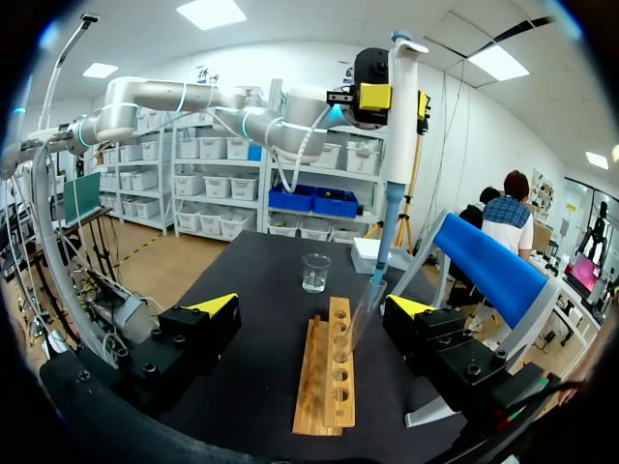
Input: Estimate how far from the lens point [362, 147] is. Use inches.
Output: 65.9 in
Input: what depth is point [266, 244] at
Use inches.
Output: 28.3 in
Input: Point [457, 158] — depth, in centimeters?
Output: 213.1 cm
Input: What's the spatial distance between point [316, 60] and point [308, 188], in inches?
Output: 65.1 in
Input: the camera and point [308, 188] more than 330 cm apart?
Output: No
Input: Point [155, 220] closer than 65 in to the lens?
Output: No
